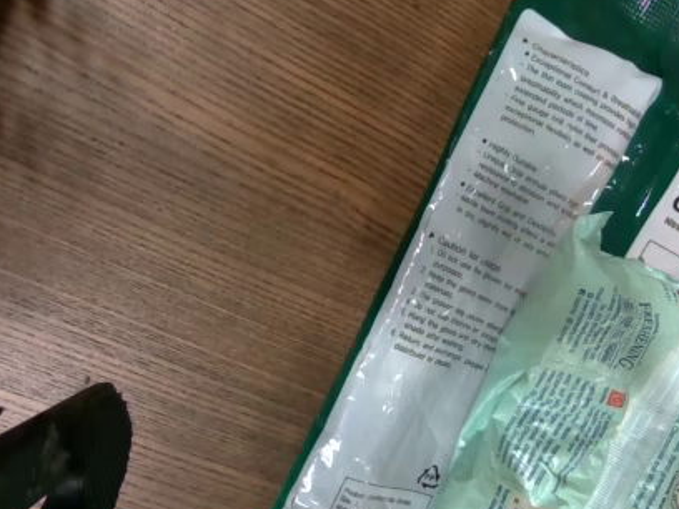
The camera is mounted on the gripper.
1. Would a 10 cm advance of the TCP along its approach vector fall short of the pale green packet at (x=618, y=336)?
no
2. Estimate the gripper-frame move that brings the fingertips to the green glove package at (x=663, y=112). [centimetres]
right by 8.4 cm / up by 2.6 cm / forward by 10.7 cm
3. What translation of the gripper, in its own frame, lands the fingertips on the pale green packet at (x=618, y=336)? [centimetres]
right by 5.8 cm / down by 2.3 cm / forward by 5.1 cm
